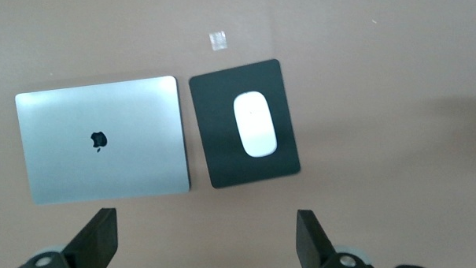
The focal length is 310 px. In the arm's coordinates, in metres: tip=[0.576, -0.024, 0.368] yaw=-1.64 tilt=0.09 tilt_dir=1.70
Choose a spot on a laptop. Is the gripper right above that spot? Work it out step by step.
Laptop: pixel (102, 137)
Going straight down, the gripper lands at: (239, 113)
Error right in the picture ~ -0.249 m
Error up in the picture ~ -0.039 m
Picture right, in the arm's axes = (cos(yaw), sin(yaw)) = (cos(-1.64), sin(-1.64)) = (-0.069, -0.998)
Picture up, in the arm's axes = (-sin(yaw), cos(yaw)) = (0.998, -0.069)
Move = error right * picture right + error up * picture up = -0.249 * (-0.069, -0.998) + (-0.039) * (0.998, -0.069) = (-0.022, 0.251) m
Goal = tip + move = (0.576, -0.024) + (-0.022, 0.251) = (0.554, 0.227) m
Distance to move = sqrt((-0.022)**2 + 0.251**2) = 0.252 m
Lined up (within 0.02 m)? 0.252 >= 0.02, so no
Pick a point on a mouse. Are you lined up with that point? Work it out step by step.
Mouse: pixel (256, 124)
Going straight down, the gripper lands at: (239, 113)
Error right in the picture ~ 0.028 m
Error up in the picture ~ -0.020 m
Picture right, in the arm's axes = (cos(yaw), sin(yaw)) = (cos(-1.64), sin(-1.64)) = (-0.069, -0.998)
Picture up, in the arm's axes = (-sin(yaw), cos(yaw)) = (0.998, -0.069)
Move = error right * picture right + error up * picture up = 0.028 * (-0.069, -0.998) + (-0.020) * (0.998, -0.069) = (-0.022, -0.027) m
Goal = tip + move = (0.576, -0.024) + (-0.022, -0.027) = (0.554, -0.051) m
Distance to move = sqrt((-0.022)**2 + (-0.027)**2) = 0.035 m
Lined up (within 0.02 m)? 0.035 >= 0.02, so no
